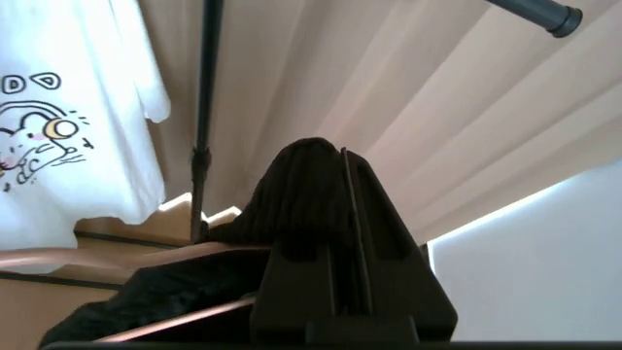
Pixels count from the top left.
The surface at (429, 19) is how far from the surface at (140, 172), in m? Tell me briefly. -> distance from the surface at (140, 172) to the surface at (429, 19) is roughly 0.697 m
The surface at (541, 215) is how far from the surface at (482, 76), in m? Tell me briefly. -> distance from the surface at (482, 76) to the surface at (541, 215) is roughly 0.641 m
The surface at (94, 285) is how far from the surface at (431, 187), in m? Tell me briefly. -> distance from the surface at (431, 187) to the surface at (94, 285) is roughly 1.168 m
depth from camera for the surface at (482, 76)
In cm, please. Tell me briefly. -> The distance from the camera to the surface at (482, 76) is 64.3 cm.
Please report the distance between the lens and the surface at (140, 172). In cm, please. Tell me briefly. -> The distance from the camera to the surface at (140, 172) is 75.1 cm.
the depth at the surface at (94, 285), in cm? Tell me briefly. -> The surface at (94, 285) sits 105.3 cm from the camera.
